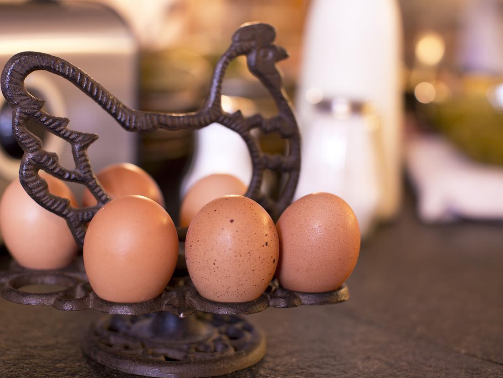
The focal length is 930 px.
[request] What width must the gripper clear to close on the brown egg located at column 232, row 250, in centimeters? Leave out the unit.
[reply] 4.4
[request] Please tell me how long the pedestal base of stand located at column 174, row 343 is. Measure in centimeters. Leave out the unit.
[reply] 10.0
